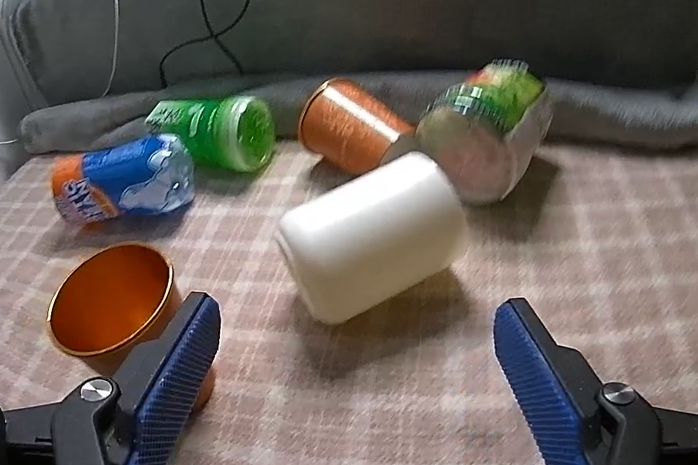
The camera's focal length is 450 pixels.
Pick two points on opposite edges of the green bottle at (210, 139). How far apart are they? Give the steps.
Real size ≈ 5.8 cm
Endpoints: (210, 99), (210, 165)
Apparent size = 165 − 99 = 66 px
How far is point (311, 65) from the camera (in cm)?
42.9
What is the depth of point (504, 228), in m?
0.302
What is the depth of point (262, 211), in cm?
35.3
